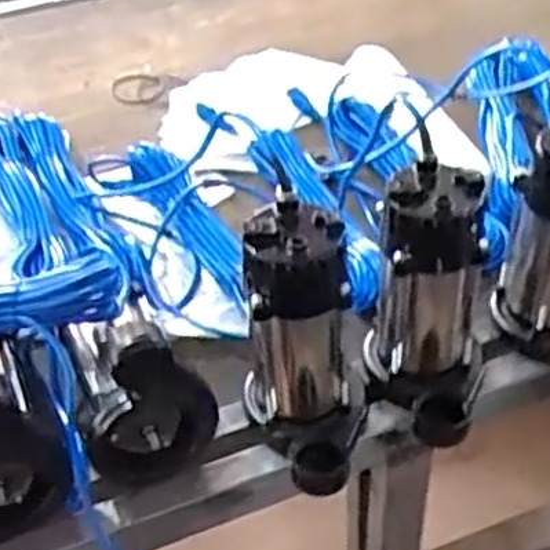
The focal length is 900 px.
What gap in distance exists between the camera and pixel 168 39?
63.84 inches

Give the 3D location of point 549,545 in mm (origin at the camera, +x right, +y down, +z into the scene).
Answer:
(249, 245, 794)

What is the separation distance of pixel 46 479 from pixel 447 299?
42.2 centimetres

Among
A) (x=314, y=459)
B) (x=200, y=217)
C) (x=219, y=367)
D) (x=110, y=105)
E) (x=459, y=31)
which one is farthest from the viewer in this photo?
(x=459, y=31)

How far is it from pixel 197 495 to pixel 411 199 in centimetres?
34.2

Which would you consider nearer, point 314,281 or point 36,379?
point 314,281

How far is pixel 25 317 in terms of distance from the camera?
0.866 meters

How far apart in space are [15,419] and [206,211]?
0.435 metres

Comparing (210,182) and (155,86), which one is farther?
(155,86)

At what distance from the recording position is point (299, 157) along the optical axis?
3.948 feet

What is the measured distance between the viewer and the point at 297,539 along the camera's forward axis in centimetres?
186.3

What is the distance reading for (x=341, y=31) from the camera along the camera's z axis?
1579 mm

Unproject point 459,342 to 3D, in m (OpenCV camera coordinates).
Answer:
(0.186, 0.068, 0.898)

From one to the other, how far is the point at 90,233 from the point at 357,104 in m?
0.423

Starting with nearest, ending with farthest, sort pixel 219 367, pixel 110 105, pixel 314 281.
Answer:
pixel 314 281, pixel 219 367, pixel 110 105

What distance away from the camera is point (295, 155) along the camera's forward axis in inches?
47.60

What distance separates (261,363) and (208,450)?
0.110 m

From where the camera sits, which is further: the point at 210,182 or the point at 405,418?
the point at 210,182

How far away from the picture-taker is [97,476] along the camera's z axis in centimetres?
86.5

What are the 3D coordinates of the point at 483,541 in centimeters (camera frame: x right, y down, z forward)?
(18.8, 24.0, 79.0)

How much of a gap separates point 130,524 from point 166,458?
7.6 centimetres

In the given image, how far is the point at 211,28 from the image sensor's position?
61.86 inches

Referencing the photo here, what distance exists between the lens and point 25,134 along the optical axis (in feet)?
3.981
